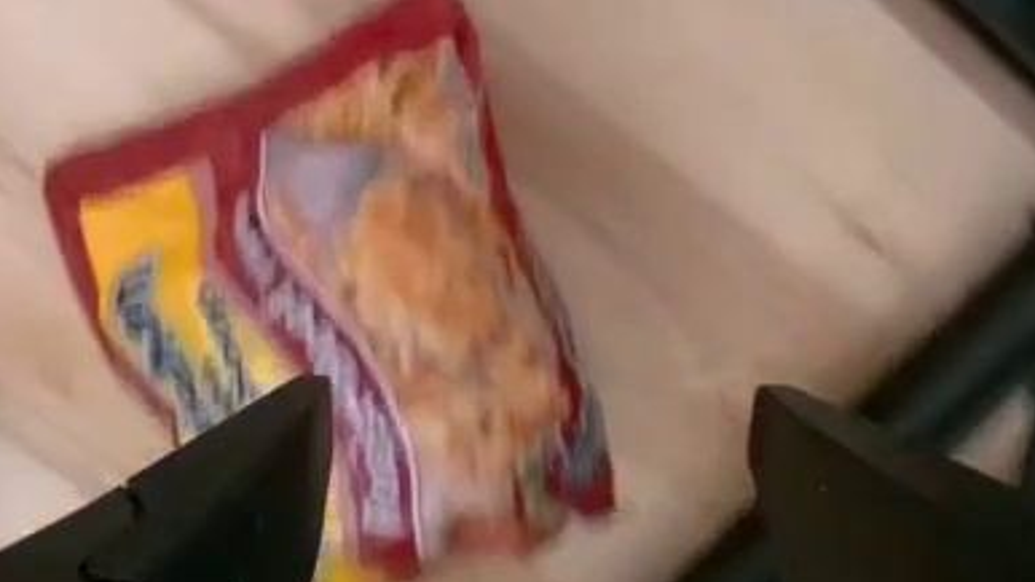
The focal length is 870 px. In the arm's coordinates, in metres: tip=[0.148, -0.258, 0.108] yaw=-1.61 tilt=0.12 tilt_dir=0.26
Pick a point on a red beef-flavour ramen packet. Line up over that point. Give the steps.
Red beef-flavour ramen packet: pixel (293, 240)
Going straight down, the gripper lands at: (529, 261)
Offset right in the image ≈ -0.051 m
Offset up in the image ≈ 0.004 m
Image right, in the arm's axes = (cos(yaw), sin(yaw)) = (cos(-1.61), sin(-1.61)) = (-0.039, -0.999)
Image up, in the arm's axes = (-sin(yaw), cos(yaw)) = (0.999, -0.039)
Move = offset right × image right + offset up × image up = -0.051 × (-0.039, -0.999) + 0.004 × (0.999, -0.039) = (0.006, 0.051) m
Target = tip + move = (0.148, -0.258) + (0.006, 0.051) = (0.154, -0.207) m
Distance to move = √(0.006² + 0.051²) = 0.051 m
Lined up to begin with (within 0.02 m)? 0.051 ≥ 0.02, so no
